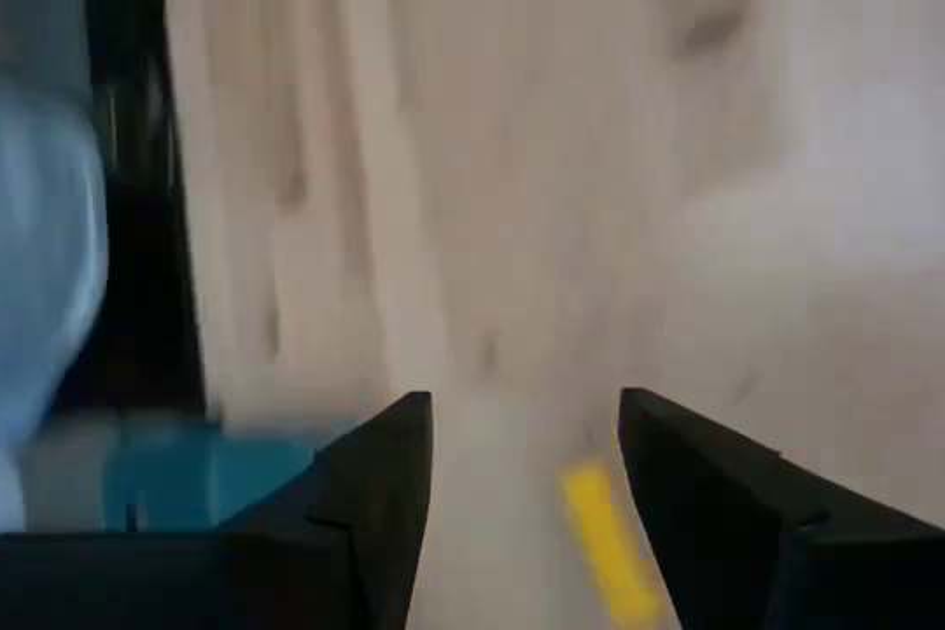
Question: Identify whether the yellow block is left or right of the gripper in the image.
Answer: right

Question: Looking down the gripper's axis, how far ahead of the tips is the yellow block in mm? Number only.
Answer: 118

Question: Figure out if the end effector must move up or down in its own image frame to point at the yellow block.
Answer: down

